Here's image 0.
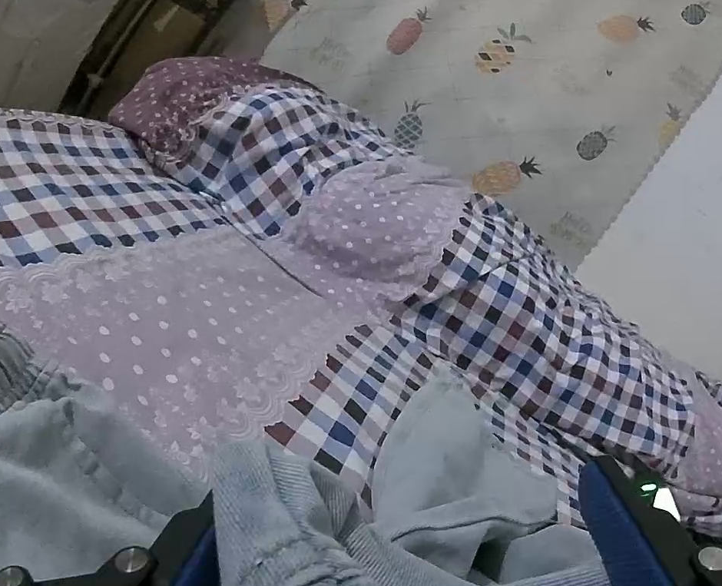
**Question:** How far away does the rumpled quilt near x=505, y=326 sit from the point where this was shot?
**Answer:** 74 centimetres.

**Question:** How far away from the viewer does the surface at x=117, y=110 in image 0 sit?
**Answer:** 67 centimetres.

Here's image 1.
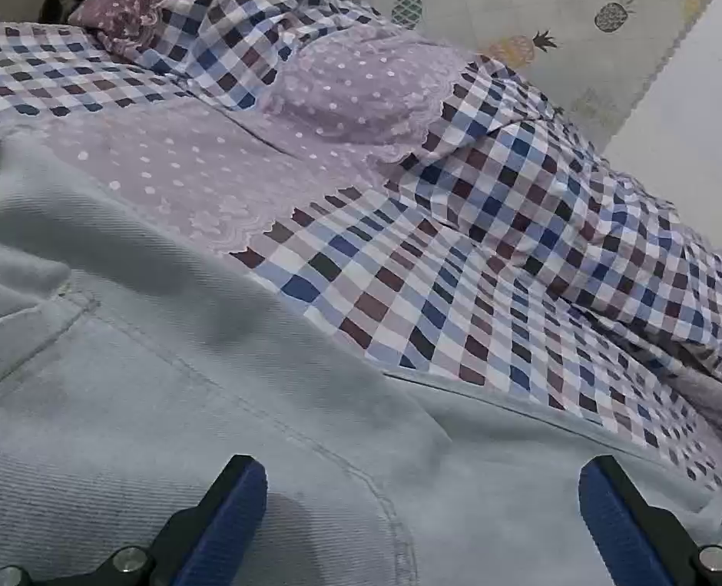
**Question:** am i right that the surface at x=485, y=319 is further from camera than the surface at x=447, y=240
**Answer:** No.

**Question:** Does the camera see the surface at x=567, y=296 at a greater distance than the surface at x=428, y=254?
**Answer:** Yes.

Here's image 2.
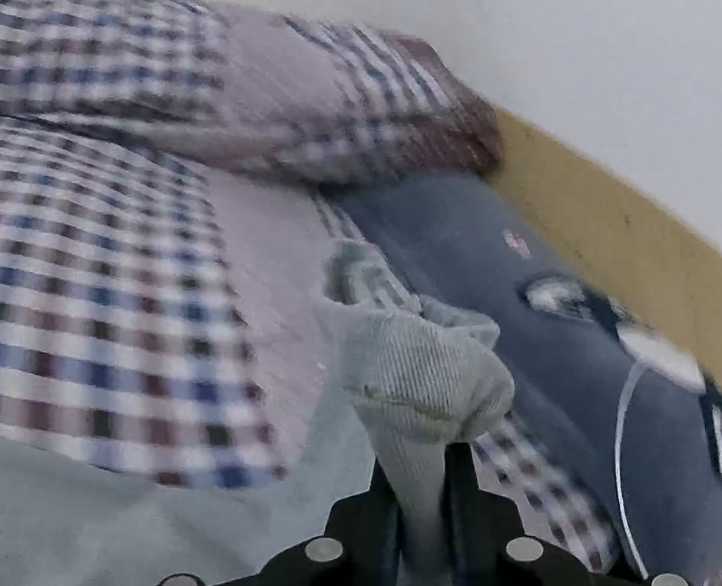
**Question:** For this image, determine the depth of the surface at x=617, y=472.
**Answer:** 43 centimetres.

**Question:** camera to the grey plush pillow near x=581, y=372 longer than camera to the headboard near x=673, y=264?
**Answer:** No.

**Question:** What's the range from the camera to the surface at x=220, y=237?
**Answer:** 60 centimetres.

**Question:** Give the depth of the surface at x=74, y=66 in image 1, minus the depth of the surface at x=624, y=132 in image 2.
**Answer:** -46 centimetres.

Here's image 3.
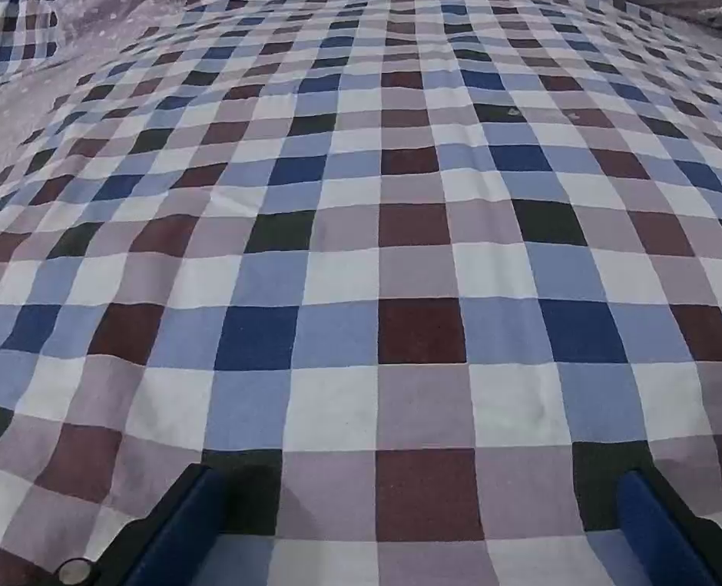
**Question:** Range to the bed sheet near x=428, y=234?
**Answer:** 16 centimetres.

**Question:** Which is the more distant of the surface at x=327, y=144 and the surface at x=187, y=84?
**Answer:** The surface at x=187, y=84.

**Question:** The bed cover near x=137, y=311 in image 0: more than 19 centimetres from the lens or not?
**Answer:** Yes.

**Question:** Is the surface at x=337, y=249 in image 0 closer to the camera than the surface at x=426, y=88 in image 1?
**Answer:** No.

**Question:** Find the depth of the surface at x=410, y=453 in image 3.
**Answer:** 11 centimetres.

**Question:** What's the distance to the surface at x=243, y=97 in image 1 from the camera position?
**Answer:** 60 centimetres.

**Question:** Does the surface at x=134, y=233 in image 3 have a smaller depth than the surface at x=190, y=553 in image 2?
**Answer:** Yes.

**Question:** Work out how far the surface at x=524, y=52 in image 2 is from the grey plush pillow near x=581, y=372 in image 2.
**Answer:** 103 centimetres.

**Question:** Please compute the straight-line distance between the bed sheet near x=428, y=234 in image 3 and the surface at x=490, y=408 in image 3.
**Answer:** 7 centimetres.

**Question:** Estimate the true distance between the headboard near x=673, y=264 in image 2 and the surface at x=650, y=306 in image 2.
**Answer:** 9 centimetres.

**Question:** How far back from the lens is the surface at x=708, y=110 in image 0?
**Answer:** 100 centimetres.

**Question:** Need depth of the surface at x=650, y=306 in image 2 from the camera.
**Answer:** 74 centimetres.

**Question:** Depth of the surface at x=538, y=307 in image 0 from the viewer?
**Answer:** 74 centimetres.

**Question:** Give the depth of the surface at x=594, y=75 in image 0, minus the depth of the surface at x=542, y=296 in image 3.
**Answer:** 91 centimetres.

